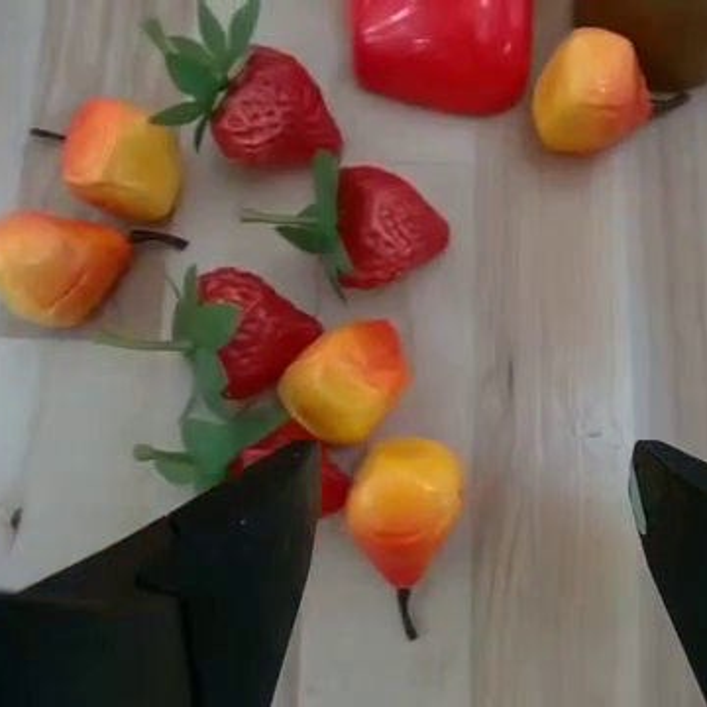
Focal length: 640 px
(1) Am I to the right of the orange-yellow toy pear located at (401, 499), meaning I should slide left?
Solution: yes
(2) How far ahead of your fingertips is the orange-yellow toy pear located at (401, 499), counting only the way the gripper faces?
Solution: 2.9cm
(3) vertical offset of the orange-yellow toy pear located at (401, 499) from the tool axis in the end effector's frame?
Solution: down by 2.6cm
